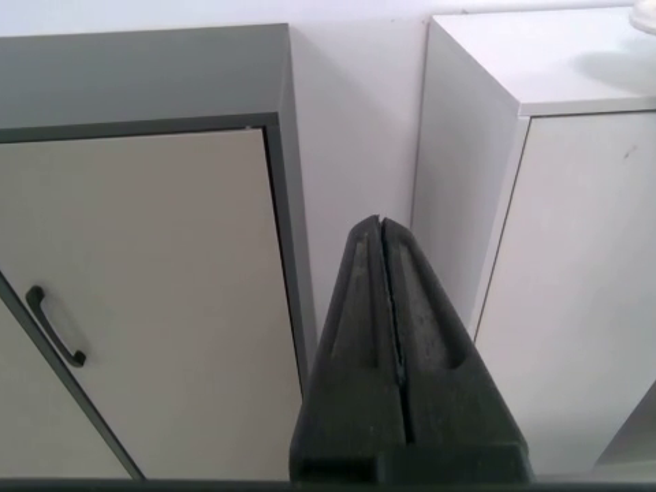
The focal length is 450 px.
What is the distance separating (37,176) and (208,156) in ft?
0.366

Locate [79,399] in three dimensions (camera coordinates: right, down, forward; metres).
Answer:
(-0.244, 0.152, 0.445)

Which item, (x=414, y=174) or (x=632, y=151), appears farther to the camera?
(x=414, y=174)

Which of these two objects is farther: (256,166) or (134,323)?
(134,323)

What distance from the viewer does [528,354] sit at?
444 mm

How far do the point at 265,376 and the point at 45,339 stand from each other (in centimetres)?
19.5

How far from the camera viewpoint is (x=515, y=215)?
343 mm

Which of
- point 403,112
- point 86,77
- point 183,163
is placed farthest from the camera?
point 403,112

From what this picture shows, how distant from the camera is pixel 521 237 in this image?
1.165ft

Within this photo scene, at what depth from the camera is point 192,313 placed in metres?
0.380

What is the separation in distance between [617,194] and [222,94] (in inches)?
12.25

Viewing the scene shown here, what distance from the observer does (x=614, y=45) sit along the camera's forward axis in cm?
37.6

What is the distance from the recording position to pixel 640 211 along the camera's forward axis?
34.3 centimetres

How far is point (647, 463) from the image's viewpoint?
0.632 metres

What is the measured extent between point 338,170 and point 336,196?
0.040 metres

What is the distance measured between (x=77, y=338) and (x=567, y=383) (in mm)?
497

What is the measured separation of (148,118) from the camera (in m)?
0.306

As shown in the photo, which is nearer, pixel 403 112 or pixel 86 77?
pixel 86 77

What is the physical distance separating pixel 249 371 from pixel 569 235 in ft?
1.027

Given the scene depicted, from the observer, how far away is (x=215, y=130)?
29.3 centimetres

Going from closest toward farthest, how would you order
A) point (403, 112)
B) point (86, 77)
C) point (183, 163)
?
point (183, 163) → point (86, 77) → point (403, 112)

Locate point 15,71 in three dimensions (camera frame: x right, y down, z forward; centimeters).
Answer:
(-26.6, -14.8, 39.0)

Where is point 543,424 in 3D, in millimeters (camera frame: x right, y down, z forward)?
(267, 221, 536)
